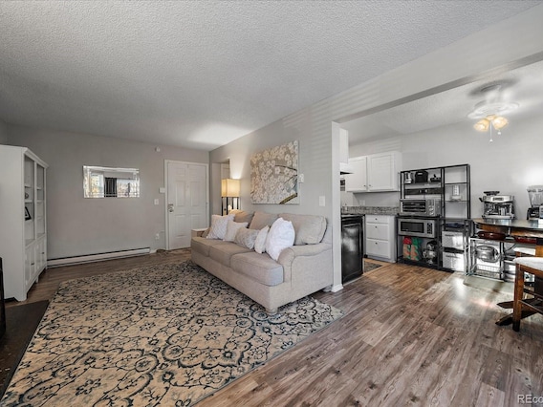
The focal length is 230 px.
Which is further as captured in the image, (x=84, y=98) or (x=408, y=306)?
(x=84, y=98)

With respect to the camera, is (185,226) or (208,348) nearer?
(208,348)

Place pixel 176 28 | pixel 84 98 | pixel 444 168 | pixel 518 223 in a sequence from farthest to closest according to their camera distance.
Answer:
pixel 444 168 → pixel 84 98 → pixel 518 223 → pixel 176 28

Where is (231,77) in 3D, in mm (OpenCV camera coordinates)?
(-421, -1340, 2485)

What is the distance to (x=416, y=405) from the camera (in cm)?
128

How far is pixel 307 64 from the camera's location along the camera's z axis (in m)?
2.24

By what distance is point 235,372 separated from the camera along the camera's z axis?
5.06ft

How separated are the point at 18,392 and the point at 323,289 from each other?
2.67m

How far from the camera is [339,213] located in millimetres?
3010

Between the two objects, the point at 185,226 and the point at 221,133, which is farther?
the point at 185,226

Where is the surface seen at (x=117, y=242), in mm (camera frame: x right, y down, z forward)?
(-3167, 792, 4813)

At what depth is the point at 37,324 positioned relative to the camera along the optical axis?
2.17 m

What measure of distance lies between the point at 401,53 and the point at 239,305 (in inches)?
114

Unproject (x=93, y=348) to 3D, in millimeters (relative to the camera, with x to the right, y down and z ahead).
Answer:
(-1374, 1116, 1810)

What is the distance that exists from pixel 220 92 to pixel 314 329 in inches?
108

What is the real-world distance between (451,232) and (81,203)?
663cm

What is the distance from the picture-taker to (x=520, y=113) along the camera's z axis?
11.0 ft

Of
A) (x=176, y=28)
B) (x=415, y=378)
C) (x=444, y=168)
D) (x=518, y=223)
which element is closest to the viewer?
(x=415, y=378)

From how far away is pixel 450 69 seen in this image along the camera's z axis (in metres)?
1.96

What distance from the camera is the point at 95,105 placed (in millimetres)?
3202

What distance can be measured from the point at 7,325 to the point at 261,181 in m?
3.34

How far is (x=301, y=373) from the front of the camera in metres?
1.54

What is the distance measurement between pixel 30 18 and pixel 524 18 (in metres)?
3.50
